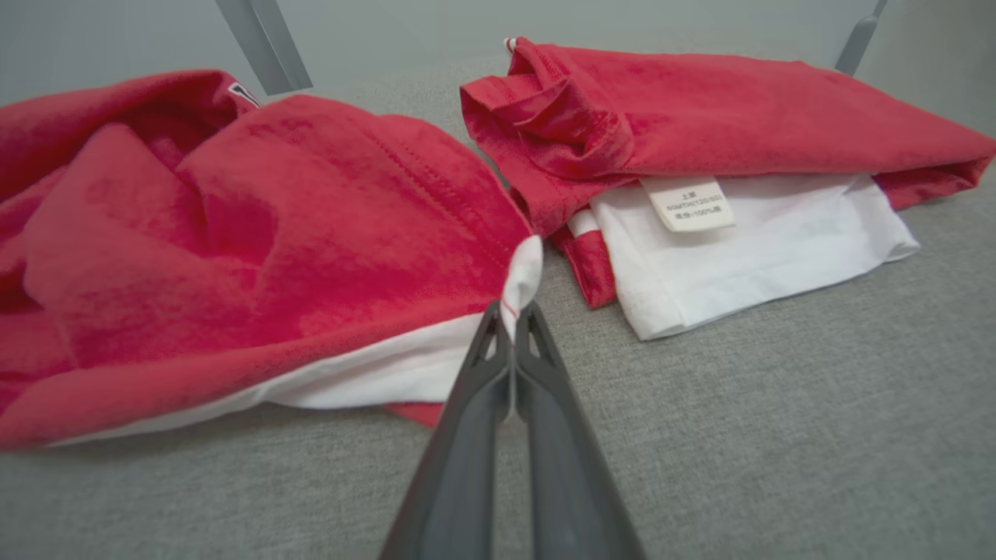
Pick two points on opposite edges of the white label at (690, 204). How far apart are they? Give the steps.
Actual size ≈ 2.8 cm
Edge pixels: (653, 204), (728, 204)
Size in the image = 728 − 653 = 75 px
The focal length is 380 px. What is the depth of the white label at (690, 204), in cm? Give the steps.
Depth = focal length × actual size / size in the image = 380 × 2.8 / 75 = 14.2 cm
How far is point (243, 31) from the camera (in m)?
0.519
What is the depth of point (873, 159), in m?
0.147
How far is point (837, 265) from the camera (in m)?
0.141
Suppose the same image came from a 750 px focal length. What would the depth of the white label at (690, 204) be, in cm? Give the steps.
Depth = focal length × actual size / size in the image = 750 × 2.8 / 75 = 28.0 cm
